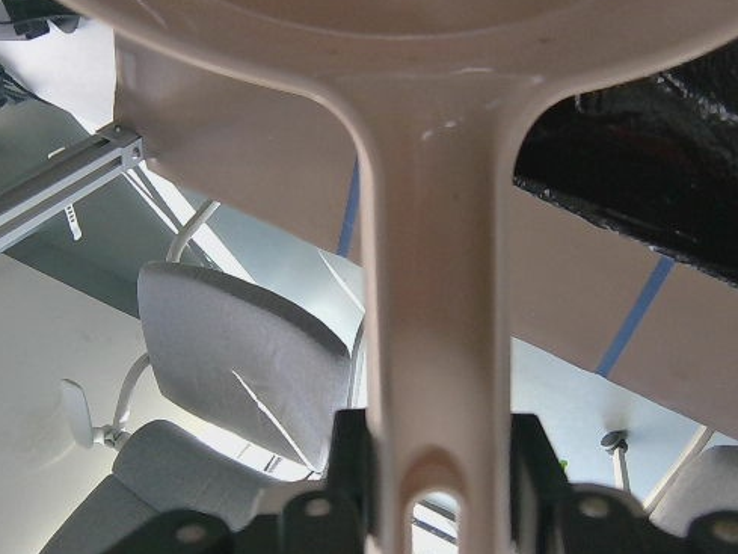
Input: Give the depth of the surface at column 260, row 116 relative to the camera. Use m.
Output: Depth: 0.611 m.
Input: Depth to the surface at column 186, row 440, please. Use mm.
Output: Somewhere near 1853 mm.
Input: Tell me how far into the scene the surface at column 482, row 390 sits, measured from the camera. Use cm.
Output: Maybe 13.8 cm.
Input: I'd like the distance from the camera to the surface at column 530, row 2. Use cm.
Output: It's about 16.8 cm away.
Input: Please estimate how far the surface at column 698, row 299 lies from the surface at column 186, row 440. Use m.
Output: I get 1.563 m.
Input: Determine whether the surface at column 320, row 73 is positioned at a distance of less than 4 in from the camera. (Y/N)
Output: N.
